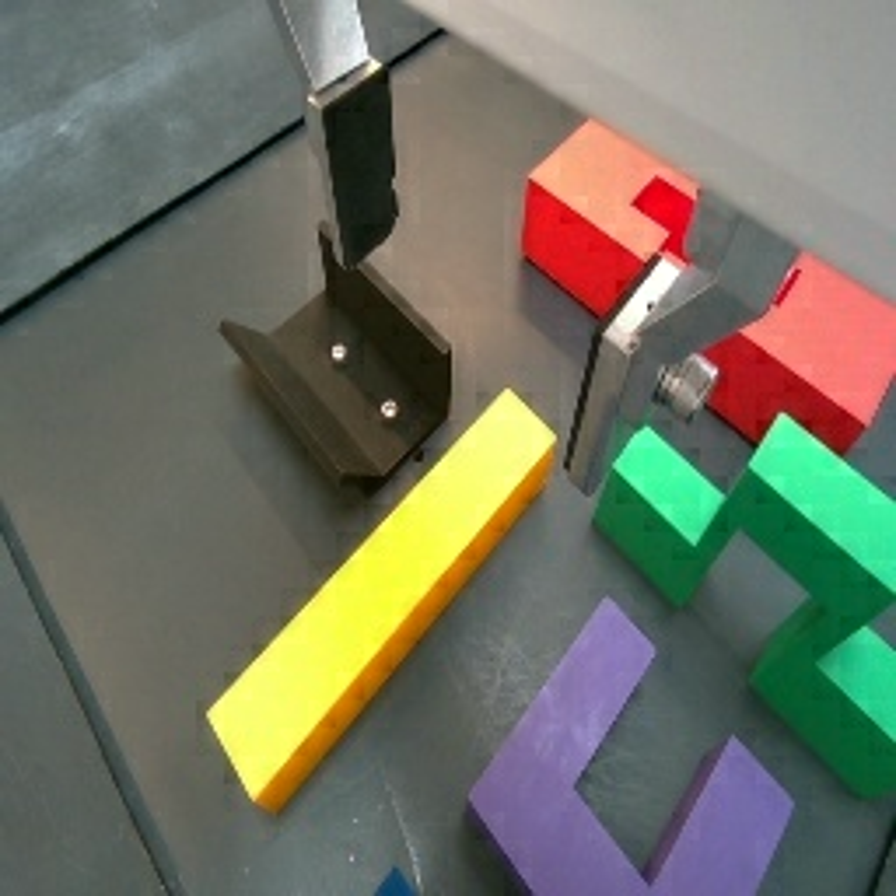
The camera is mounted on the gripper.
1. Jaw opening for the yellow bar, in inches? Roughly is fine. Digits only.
2
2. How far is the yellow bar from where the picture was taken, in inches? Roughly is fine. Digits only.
9
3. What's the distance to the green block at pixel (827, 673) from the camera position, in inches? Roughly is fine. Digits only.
9
